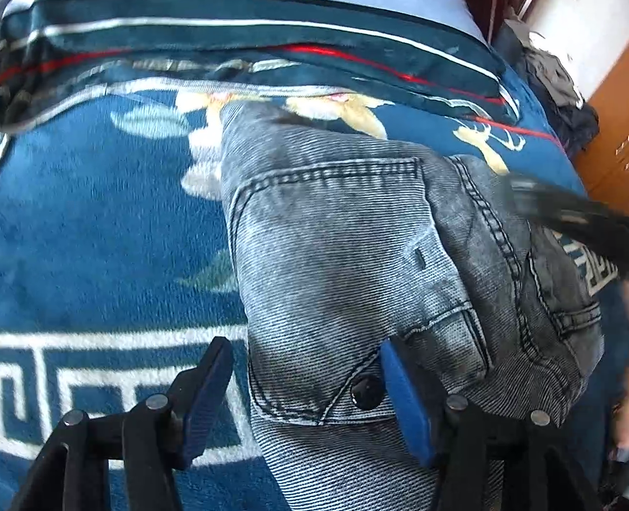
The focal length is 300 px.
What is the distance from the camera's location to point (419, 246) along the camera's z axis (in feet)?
0.414

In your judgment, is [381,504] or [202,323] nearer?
[381,504]

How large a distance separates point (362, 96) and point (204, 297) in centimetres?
21.8

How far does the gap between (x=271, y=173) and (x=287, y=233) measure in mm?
29

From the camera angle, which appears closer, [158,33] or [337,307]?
[337,307]

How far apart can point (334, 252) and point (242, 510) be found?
4.64 inches

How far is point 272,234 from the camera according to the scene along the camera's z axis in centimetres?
12.2

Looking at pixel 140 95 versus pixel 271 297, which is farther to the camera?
pixel 140 95

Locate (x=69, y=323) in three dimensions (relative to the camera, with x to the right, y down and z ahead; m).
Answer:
(-0.117, 0.032, 0.107)

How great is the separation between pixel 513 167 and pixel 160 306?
0.334 metres

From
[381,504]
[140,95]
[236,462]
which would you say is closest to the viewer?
[381,504]

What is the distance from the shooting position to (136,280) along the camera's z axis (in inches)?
5.09

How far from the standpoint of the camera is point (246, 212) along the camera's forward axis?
127 mm

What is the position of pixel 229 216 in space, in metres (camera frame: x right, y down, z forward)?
(-0.038, -0.018, 0.132)

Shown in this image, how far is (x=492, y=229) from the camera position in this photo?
140 millimetres

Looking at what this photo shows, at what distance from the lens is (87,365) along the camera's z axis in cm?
10.1

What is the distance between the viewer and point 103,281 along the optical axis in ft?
0.403

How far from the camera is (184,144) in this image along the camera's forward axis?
0.584 feet

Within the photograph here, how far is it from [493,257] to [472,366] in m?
0.056

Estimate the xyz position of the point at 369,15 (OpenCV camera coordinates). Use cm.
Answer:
(6.0, -25.1, 23.8)

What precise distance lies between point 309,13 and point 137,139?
0.673ft

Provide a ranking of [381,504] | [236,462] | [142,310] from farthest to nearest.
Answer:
1. [142,310]
2. [236,462]
3. [381,504]

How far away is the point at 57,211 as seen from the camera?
0.130 metres
